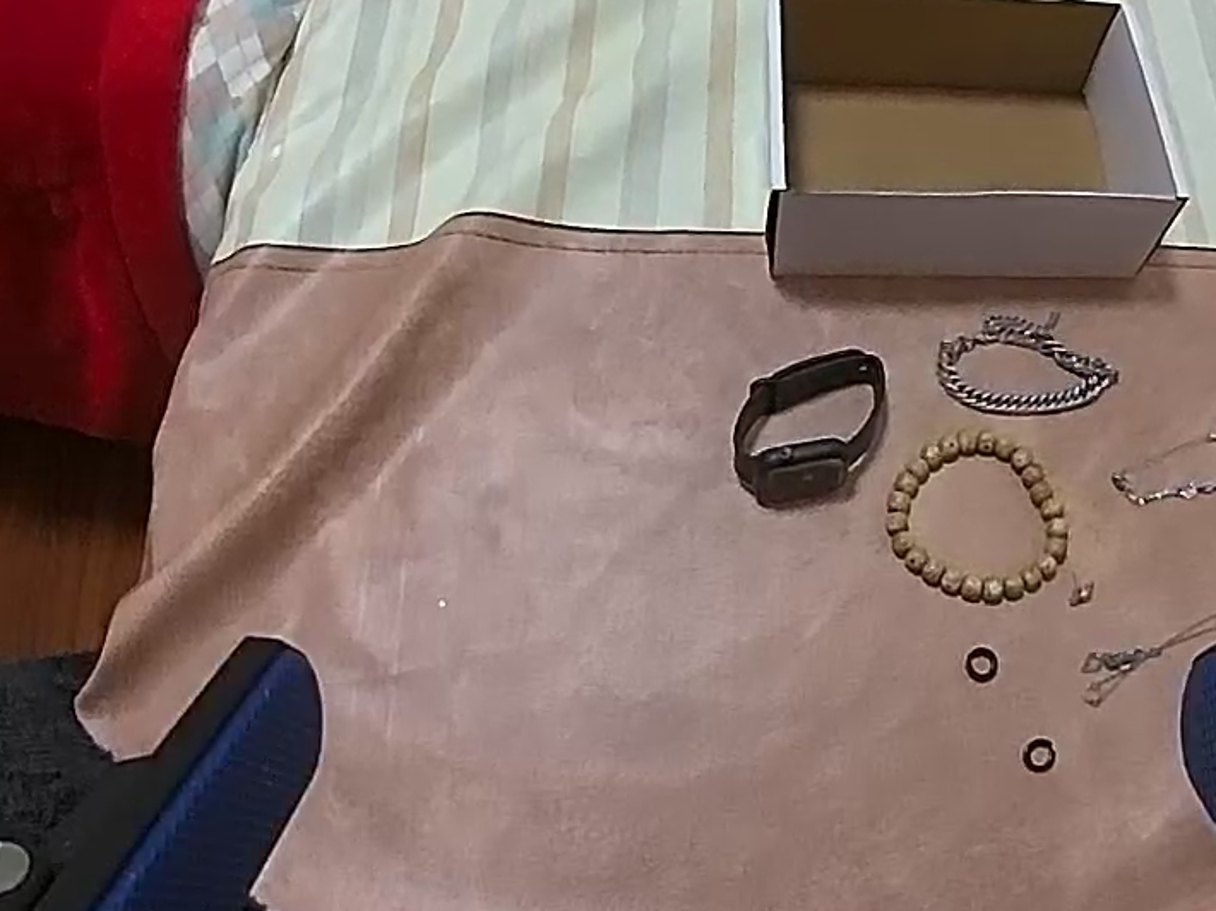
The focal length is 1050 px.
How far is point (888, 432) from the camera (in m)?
0.447
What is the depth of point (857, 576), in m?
0.418
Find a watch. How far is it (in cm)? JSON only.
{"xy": [807, 471], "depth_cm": 41.4}
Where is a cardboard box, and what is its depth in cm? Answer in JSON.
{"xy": [941, 130], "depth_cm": 51.9}
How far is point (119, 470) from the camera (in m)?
0.876
